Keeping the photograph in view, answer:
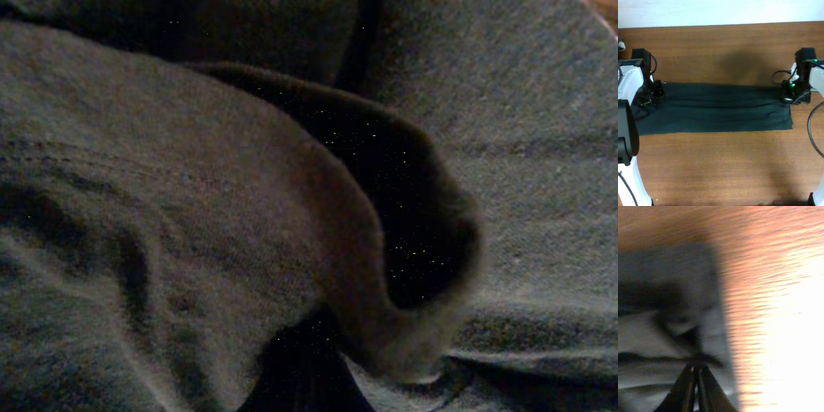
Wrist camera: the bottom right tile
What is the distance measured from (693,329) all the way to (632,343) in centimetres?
3.5

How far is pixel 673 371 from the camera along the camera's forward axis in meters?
0.102

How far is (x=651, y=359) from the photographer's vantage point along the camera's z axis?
0.100 metres

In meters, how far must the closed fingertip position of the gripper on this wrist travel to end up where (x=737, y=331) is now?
0.031

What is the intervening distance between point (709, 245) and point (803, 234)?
0.119 ft

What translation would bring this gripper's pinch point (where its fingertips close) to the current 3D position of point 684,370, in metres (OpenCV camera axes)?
(-0.004, -0.006, -0.008)

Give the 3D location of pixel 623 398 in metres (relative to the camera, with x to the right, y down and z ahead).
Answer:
(-0.063, 0.058, 0.112)

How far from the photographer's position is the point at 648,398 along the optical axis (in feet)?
0.366

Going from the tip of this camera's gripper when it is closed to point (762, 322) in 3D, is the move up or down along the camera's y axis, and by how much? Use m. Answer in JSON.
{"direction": "up", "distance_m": 0.028}

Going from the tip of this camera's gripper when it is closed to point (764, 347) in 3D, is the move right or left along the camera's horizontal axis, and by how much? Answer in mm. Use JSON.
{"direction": "right", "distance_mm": 35}

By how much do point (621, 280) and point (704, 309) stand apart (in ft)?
0.141

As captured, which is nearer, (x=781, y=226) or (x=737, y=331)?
(x=781, y=226)

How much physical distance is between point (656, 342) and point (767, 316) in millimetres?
57

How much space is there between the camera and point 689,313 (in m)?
0.090

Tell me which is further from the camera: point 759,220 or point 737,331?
point 737,331

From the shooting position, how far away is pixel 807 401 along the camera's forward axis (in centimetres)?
11.0

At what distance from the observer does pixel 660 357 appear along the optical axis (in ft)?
0.324

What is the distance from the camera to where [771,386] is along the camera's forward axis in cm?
10.7

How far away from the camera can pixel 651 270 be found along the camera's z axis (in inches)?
3.27

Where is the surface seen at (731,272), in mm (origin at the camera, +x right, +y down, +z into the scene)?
(4, -16, 83)

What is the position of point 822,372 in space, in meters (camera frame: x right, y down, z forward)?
(0.051, 0.032, 0.101)

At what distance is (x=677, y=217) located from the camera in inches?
2.92

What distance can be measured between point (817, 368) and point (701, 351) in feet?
0.193
